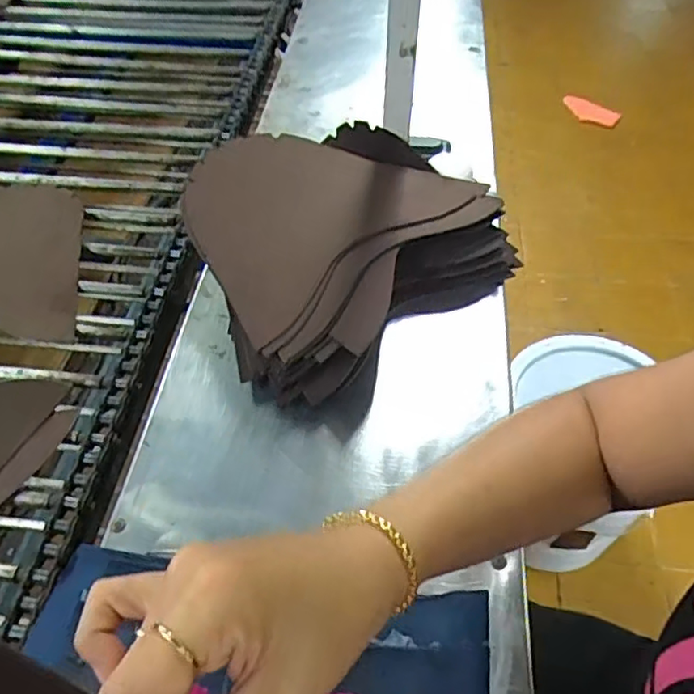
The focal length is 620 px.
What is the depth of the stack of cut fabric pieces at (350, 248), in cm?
60.6
